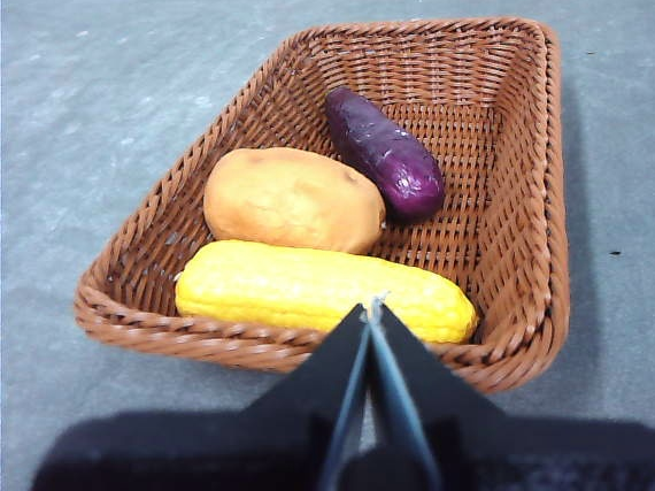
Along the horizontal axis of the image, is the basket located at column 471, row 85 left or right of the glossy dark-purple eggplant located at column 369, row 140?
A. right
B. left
A
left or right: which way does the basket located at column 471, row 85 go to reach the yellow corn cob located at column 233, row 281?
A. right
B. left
B
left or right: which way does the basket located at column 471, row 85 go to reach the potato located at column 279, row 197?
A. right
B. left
B
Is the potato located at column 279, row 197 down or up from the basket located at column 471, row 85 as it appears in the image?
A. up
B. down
B
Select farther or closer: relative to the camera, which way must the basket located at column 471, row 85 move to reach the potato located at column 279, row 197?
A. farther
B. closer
B
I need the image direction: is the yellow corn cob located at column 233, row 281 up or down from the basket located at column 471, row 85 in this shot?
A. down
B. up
A
